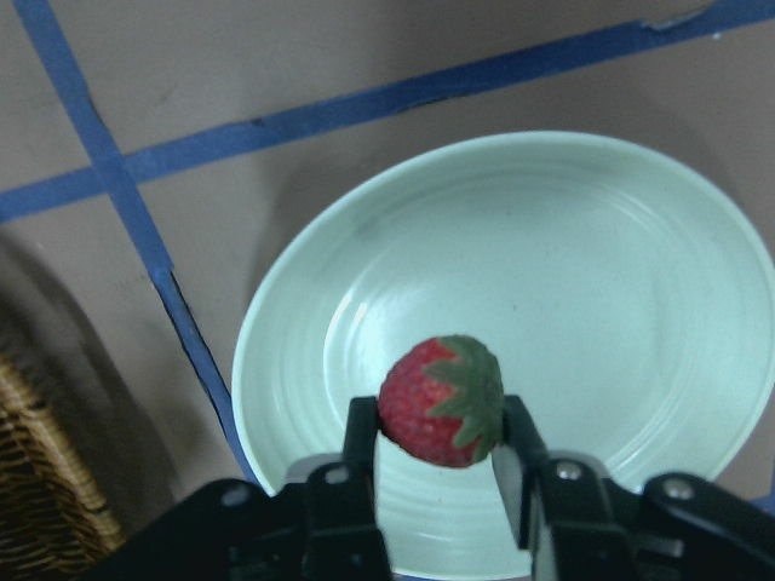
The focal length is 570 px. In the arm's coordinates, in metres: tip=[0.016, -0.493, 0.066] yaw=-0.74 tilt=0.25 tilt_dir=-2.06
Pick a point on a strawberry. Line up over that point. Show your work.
Strawberry: pixel (440, 404)
Spot straight below the gripper: (420, 324)
Offset right in the image: about -0.002 m
Offset up in the image: about 0.025 m, ignoring height (the point only appears below the landing spot because of the viewpoint)
Image right, in the arm's axes = (cos(yaw), sin(yaw)) = (cos(-0.74), sin(-0.74)) = (0.738, -0.674)
Image up, in the arm's axes = (-sin(yaw), cos(yaw)) = (0.674, 0.738)
Move = offset right * image right + offset up * image up = -0.002 * (0.738, -0.674) + 0.025 * (0.674, 0.738) = (0.015, 0.020) m
Goal = tip + move = (0.016, -0.493) + (0.015, 0.020) = (0.031, -0.473) m
Distance to move = sqrt(0.015^2 + 0.020^2) = 0.025 m
Lined up to begin with (within 0.02 m)? 0.025 >= 0.02, so no
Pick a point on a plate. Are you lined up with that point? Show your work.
Plate: pixel (612, 277)
Spot straight below the gripper: (420, 324)
Offset right in the image: about 0.071 m
Offset up in the image: about 0.016 m
Image right, in the arm's axes = (cos(yaw), sin(yaw)) = (cos(-0.74), sin(-0.74)) = (0.738, -0.674)
Image up, in the arm's axes = (-sin(yaw), cos(yaw)) = (0.674, 0.738)
Move = offset right * image right + offset up * image up = 0.071 * (0.738, -0.674) + 0.016 * (0.674, 0.738) = (0.063, -0.036) m
Goal = tip + move = (0.016, -0.493) + (0.063, -0.036) = (0.079, -0.529) m
Distance to move = sqrt(0.063^2 + (-0.036)^2) = 0.073 m
Lined up (within 0.02 m)? 0.073 >= 0.02, so no
